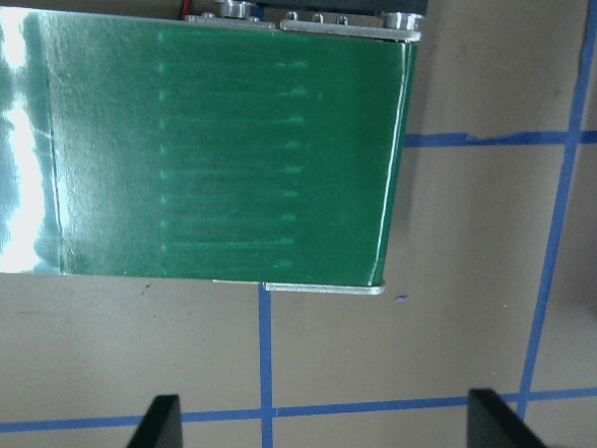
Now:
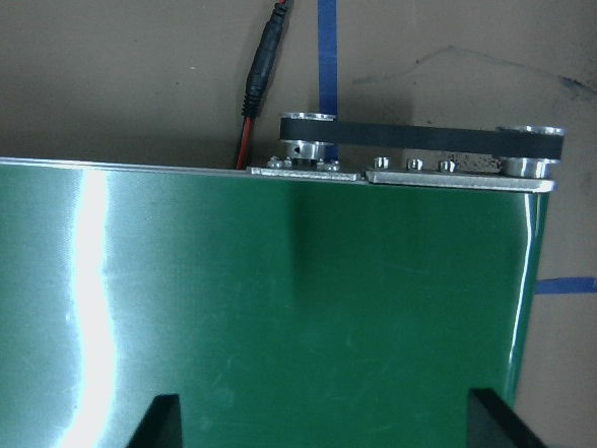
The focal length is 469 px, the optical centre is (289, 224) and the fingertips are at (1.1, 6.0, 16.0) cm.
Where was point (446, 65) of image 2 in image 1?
out of view
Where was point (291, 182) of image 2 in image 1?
[221, 28]
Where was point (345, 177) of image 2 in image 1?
[263, 25]
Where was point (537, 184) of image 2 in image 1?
[408, 34]
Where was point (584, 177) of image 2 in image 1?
[460, 48]
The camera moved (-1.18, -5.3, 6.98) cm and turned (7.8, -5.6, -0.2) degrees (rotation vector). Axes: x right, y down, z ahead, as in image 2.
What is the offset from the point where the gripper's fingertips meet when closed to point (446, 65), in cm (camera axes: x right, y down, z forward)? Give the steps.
Match in image 1: out of view, so can't triangulate
Depth by eye ≈ 25.6 cm
Right of the camera = (x - centre x) * depth / focal length = (446 - 289) * 25.6 / 469 = 8.6 cm
Down from the camera = (y - centre y) * depth / focal length = (65 - 224) * 25.6 / 469 = -8.7 cm
Offset = (right, down, depth) - fingertips = (8.6, -8.7, 25.6) - (1.1, 6.0, 16.0) = (7.5, -14.7, 9.6) cm
Would the fingertips close on that exact spot? no
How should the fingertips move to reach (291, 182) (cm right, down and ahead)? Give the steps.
Match in image 1: (221, 28)
Lens distortion: small
Without the rotation = (221, 28) rotated by (-7.8, 5.6, 0.2) degrees = (270, 101)
Shift in y = 101 - 182 = -81 px
Pixels from centre = 101 - 224 = -123 px
Depth = (focal length * move down - pixels from centre * move ahead) / shift = (469 * (-5.3) - (-123) * 6.98) / (-81) = (-2485.7 - (-858.54)) / (-81) = -1627.16 / (-81) = 20.1 cm
Right of the camera = (x - centre x) * depth / focal length = (291 - 289) * 20.1 / 469 = 0.1 cm
Down from the camera = (y - centre y) * depth / focal length = (182 - 224) * 20.1 / 469 = -1.8 cm
Offset = (right, down, depth) - fingertips = (0.1, -1.8, 20.1) - (1.1, 6.0, 16.0) = (-1.0, -7.8, 4.1) cm
Would the fingertips close on that exact spot? no
